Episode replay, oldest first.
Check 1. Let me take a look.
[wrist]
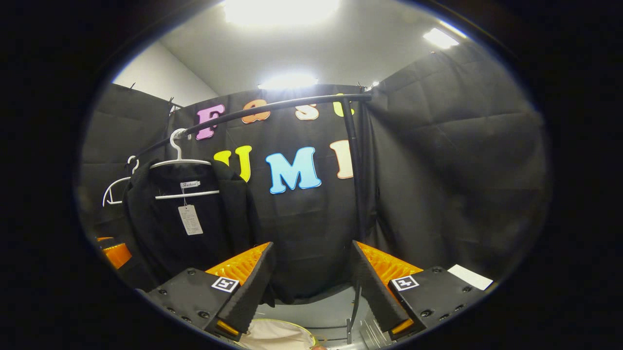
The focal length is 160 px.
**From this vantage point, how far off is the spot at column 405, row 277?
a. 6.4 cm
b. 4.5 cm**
a

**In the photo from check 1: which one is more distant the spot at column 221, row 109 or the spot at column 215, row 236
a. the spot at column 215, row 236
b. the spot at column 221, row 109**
b

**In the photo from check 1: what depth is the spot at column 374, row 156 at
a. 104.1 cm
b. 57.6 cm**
a

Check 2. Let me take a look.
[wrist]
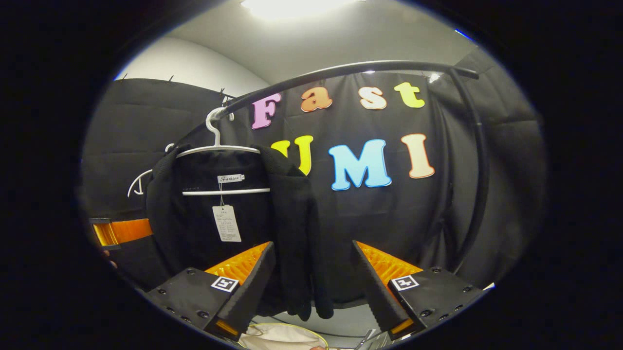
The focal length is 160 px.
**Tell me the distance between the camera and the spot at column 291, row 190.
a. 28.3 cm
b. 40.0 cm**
a

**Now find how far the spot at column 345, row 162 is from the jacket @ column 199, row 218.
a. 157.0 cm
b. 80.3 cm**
b

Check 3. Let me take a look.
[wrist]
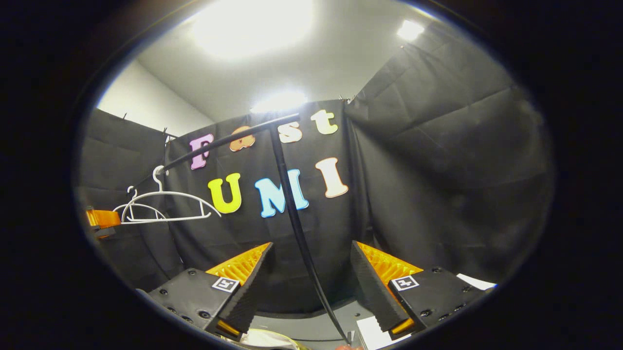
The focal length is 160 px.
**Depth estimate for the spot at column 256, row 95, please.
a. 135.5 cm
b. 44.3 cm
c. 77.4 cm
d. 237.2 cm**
d

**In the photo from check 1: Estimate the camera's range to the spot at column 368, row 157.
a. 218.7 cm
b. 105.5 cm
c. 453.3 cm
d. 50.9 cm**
b

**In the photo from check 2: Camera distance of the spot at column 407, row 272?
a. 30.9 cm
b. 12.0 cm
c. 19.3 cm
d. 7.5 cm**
d

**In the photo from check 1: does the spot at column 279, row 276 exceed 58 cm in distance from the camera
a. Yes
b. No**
a

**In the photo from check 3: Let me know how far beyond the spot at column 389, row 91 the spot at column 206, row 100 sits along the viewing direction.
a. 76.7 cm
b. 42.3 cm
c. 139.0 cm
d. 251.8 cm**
c

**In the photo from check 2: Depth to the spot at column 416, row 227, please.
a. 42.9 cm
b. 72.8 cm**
b

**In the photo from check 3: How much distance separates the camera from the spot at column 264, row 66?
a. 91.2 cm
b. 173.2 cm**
b

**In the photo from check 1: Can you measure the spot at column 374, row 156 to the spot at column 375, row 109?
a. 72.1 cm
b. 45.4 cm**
b

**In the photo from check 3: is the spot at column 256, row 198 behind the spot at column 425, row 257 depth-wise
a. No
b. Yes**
b

